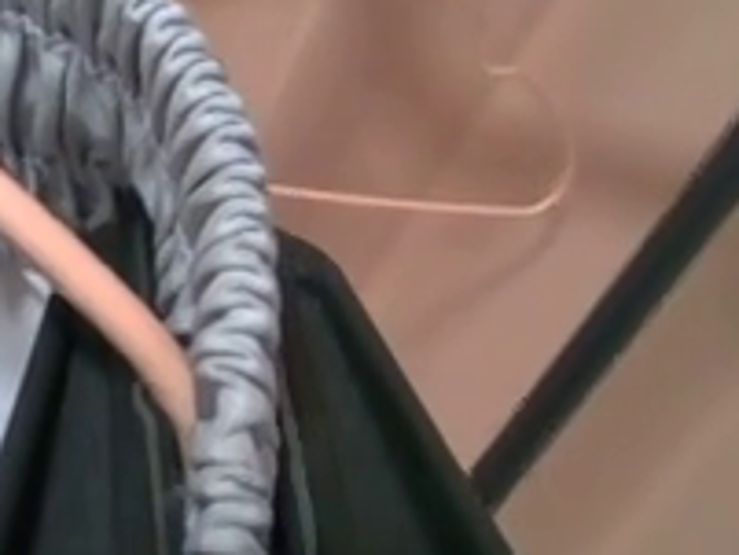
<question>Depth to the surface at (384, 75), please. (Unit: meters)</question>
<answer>0.671 meters.</answer>
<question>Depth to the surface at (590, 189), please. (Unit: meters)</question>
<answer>0.680 meters.</answer>
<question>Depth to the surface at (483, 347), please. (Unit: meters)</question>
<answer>0.732 meters.</answer>
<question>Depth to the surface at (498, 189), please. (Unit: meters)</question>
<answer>0.689 meters.</answer>
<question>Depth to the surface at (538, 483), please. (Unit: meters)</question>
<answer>0.759 meters.</answer>
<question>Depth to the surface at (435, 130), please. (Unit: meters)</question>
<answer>0.680 meters.</answer>
